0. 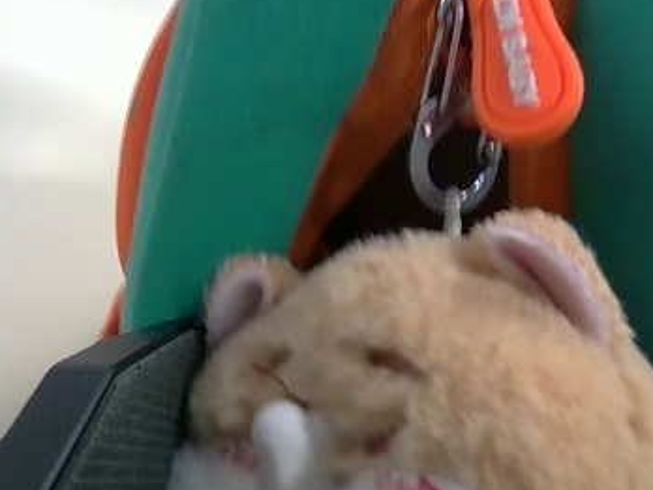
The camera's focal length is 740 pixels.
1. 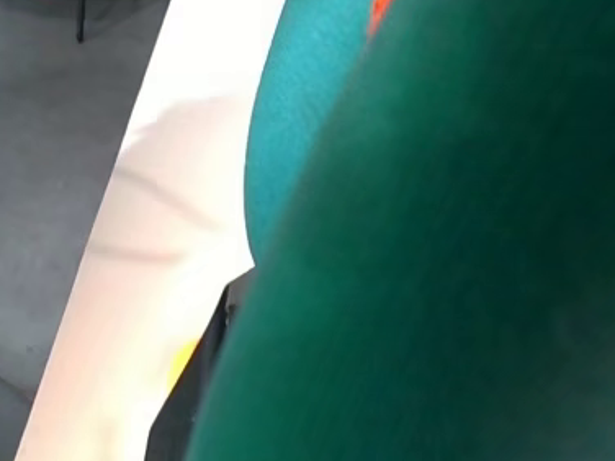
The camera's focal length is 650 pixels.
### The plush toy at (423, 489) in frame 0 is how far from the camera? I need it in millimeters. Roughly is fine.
67 millimetres

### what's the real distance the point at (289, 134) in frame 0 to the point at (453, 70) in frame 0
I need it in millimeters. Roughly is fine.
24 millimetres

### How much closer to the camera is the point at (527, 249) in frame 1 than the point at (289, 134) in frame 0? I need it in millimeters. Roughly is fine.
36 millimetres

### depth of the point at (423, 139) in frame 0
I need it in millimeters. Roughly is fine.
103 millimetres

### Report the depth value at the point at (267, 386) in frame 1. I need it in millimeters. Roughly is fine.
68 millimetres

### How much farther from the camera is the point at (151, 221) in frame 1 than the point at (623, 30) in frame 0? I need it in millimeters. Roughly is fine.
268 millimetres

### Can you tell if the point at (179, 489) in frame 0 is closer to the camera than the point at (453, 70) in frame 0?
yep

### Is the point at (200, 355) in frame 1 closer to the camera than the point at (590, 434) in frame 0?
nope

